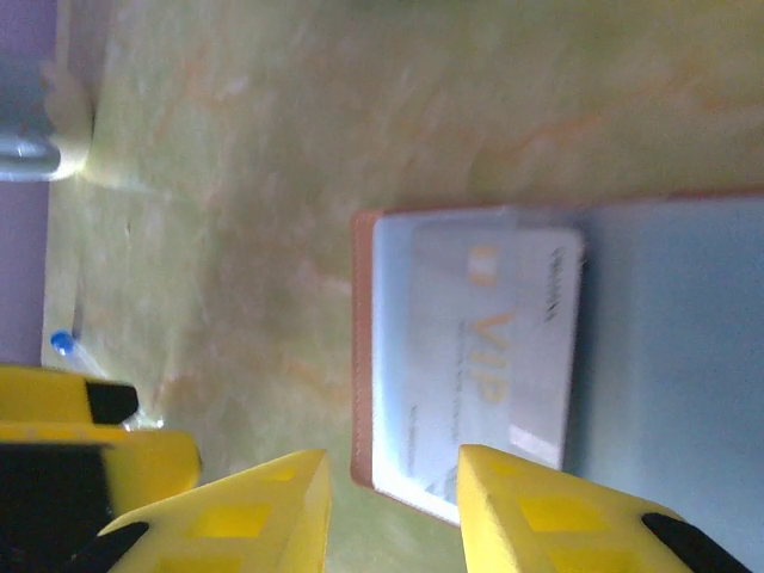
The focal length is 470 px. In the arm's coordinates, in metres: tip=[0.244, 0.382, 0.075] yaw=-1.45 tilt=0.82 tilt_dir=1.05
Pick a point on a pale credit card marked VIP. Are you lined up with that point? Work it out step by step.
Pale credit card marked VIP: pixel (496, 346)
Where the gripper would land if lowered straight down: (510, 417)
Error right in the picture ≈ -0.004 m
Error up in the picture ≈ 0.020 m
Picture right, in the arm's axes = (cos(yaw), sin(yaw)) = (cos(-1.45), sin(-1.45)) = (0.121, -0.993)
Picture up, in the arm's axes = (-sin(yaw), cos(yaw)) = (0.993, 0.121)
Move = error right * picture right + error up * picture up = -0.004 * (0.121, -0.993) + 0.020 * (0.993, 0.121) = (0.019, 0.006) m
Target = tip + move = (0.244, 0.382) + (0.019, 0.006) = (0.263, 0.388) m
Length of the move = sqrt(0.019^2 + 0.006^2) = 0.01992 m
Lined up (within 0.02 m)? 0.01992 < 0.02, so yes
